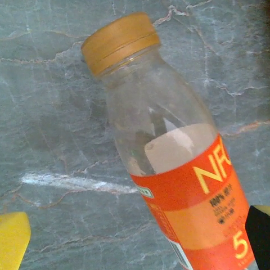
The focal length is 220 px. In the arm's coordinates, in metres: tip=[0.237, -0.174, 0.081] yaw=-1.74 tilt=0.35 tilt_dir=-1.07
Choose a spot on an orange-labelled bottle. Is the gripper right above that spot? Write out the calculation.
Orange-labelled bottle: at (181, 185)
Spot straight below the gripper: (111, 162)
Error right in the picture ≈ 0.025 m
Error up in the picture ≈ 0.006 m, after correcting for the viewing angle (in raw pixels, the point is below the landing spot)
Picture right, in the arm's axes = (cos(yaw), sin(yaw)) = (cos(-1.74), sin(-1.74)) = (-0.168, -0.986)
Picture up, in the arm's axes = (-sin(yaw), cos(yaw)) = (0.986, -0.168)
Move = error right × picture right + error up × picture up = 0.025 × (-0.168, -0.986) + 0.006 × (0.986, -0.168) = (0.002, -0.026) m
Goal = tip + move = (0.237, -0.174) + (0.002, -0.026) = (0.239, -0.200) m
Distance to move = √(0.002² + (-0.026)²) = 0.026 m
Lined up (within 0.02 m)? 0.026 ≥ 0.02, so no
